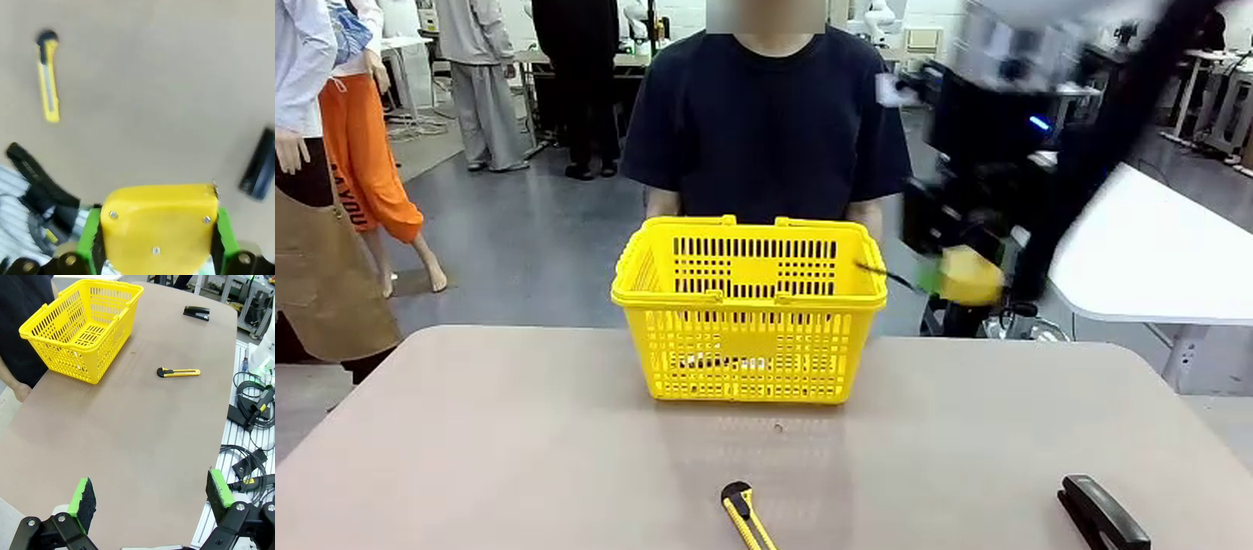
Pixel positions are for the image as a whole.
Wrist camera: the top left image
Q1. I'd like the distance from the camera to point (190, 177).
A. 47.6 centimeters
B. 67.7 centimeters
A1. A

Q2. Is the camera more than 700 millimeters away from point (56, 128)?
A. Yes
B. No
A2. B

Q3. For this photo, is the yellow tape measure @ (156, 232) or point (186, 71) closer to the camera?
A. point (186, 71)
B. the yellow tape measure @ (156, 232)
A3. B

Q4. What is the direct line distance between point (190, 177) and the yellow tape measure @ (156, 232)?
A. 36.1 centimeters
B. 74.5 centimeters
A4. A

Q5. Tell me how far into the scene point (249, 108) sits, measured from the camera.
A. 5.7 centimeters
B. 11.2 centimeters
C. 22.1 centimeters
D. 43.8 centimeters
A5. D

